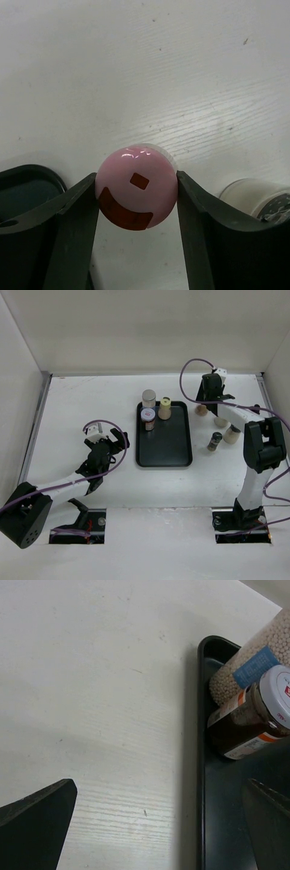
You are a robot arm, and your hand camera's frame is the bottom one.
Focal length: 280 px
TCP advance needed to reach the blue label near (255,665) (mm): 164
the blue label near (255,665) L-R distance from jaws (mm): right 94
